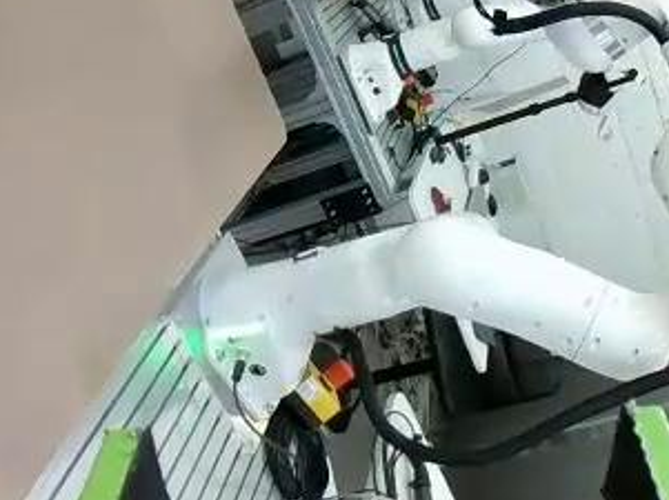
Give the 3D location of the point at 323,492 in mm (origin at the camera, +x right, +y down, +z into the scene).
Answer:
(-20, 379, 1226)

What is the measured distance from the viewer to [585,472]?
348.4 cm

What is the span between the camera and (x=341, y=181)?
241.8 centimetres

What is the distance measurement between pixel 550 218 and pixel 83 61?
3216mm

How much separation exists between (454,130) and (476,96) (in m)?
0.365

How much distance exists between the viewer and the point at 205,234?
2.863 feet

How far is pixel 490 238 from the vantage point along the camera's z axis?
0.971 meters

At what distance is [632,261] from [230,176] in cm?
320.6

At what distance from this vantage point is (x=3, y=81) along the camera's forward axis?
2.021 ft

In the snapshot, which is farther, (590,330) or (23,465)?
(590,330)

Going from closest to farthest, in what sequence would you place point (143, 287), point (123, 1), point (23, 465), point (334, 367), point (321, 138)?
point (23, 465) < point (143, 287) < point (123, 1) < point (334, 367) < point (321, 138)

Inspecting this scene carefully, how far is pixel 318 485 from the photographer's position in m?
1.229

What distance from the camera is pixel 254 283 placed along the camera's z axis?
3.467ft

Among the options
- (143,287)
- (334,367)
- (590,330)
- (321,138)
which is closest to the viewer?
(143,287)

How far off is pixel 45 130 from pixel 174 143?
0.708ft

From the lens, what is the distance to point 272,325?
1.046 m

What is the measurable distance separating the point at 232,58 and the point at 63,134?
41.2 centimetres

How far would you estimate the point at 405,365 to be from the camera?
10.814 ft

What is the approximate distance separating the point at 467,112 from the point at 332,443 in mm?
1935

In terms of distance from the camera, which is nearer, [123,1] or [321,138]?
[123,1]

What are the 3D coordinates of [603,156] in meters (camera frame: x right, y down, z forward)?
(1.216, -0.422, 3.504)

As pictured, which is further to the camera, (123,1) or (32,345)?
(123,1)

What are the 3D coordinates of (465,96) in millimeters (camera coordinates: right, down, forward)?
(482, -567, 2921)
